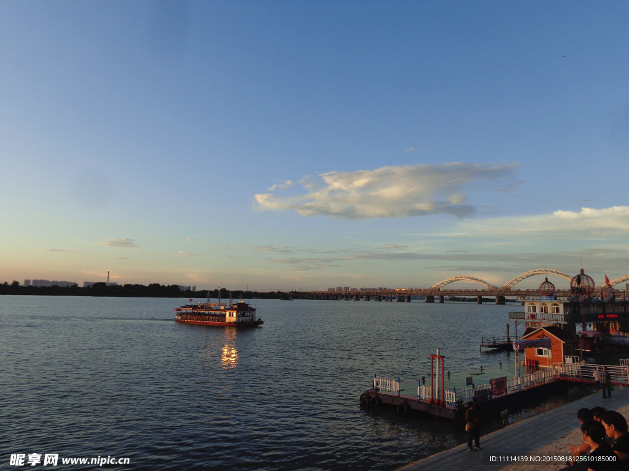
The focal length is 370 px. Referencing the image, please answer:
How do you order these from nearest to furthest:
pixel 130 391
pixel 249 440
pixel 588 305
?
1. pixel 249 440
2. pixel 130 391
3. pixel 588 305

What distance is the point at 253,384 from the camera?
43.5 meters

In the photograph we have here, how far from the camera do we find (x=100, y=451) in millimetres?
24688

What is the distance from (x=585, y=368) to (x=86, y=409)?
50820mm

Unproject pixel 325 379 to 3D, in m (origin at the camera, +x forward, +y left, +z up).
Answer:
(45.78, -1.32, -17.78)

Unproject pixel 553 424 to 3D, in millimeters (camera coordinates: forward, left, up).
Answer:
(24328, -15585, -12336)

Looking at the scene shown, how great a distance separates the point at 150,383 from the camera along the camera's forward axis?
42.8 metres

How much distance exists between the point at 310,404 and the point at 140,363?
1242 inches

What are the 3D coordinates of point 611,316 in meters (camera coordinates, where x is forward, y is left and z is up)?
(61.06, -48.68, -13.24)

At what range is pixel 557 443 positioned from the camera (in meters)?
20.5

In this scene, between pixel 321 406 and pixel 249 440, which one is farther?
pixel 321 406

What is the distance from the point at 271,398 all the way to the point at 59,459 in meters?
18.6

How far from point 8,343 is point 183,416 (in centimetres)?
6385

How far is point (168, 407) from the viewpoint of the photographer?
1339 inches

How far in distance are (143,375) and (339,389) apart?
83.0 ft

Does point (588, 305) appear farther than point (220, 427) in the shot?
Yes

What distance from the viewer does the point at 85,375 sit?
46.5m

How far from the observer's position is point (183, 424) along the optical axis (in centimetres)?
2995

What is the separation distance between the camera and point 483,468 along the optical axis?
1764 centimetres

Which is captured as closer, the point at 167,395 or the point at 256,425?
the point at 256,425

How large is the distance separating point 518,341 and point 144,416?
4226 cm

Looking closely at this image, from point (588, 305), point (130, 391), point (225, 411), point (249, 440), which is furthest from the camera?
point (588, 305)

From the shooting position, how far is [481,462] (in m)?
18.4
